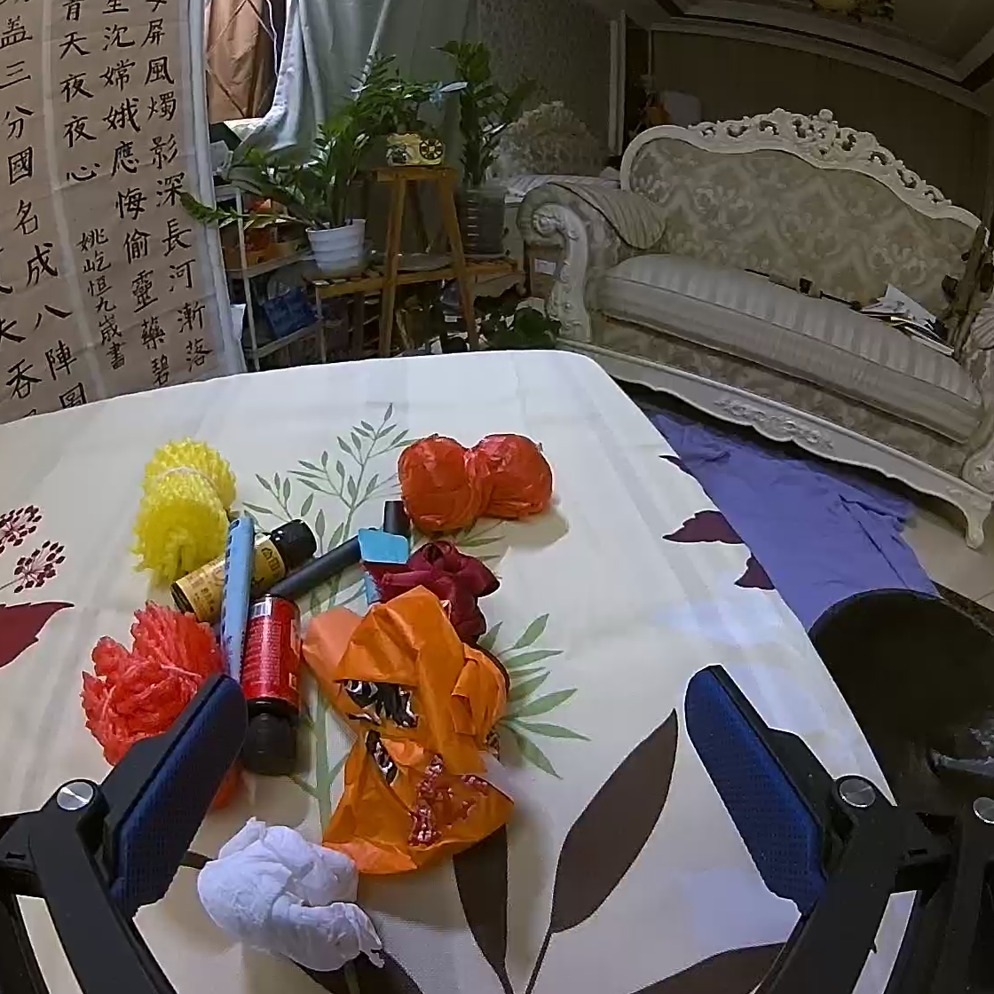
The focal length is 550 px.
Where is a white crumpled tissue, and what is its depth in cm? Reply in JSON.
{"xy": [285, 893], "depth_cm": 11.0}
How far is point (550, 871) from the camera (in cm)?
14.6
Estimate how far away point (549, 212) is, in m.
1.514
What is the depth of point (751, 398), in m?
1.442
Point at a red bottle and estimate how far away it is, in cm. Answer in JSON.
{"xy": [270, 668], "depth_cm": 18.3}
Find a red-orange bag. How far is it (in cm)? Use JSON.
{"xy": [476, 482], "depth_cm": 25.9}
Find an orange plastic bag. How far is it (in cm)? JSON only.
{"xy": [419, 721], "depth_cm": 14.4}
